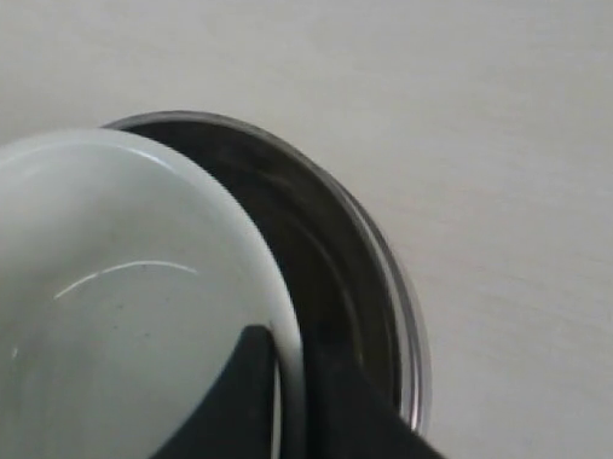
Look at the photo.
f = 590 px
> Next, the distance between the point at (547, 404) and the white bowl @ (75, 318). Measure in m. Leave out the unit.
0.143
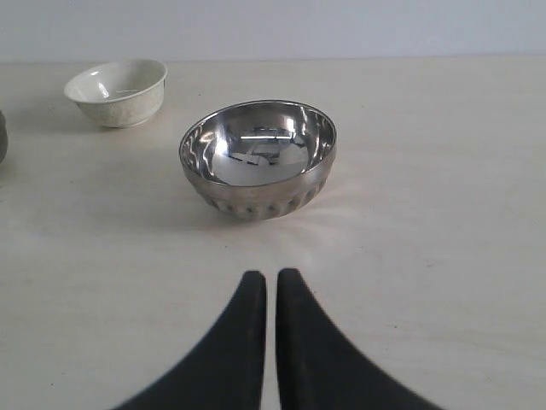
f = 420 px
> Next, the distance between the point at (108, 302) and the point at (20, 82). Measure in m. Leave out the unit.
0.528
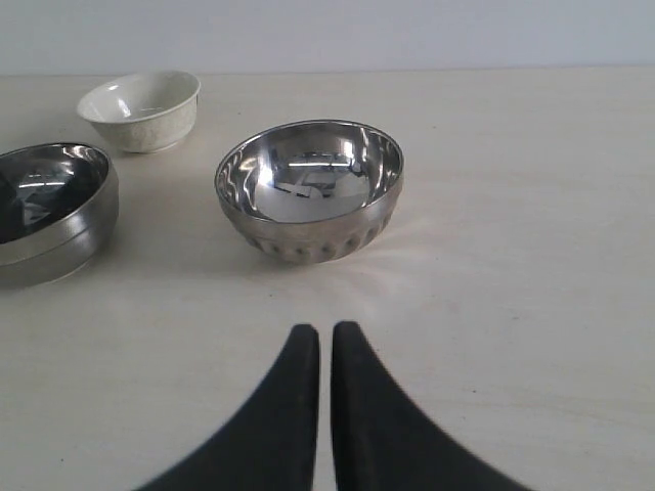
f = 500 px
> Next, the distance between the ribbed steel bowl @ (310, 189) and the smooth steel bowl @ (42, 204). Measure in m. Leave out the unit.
0.224
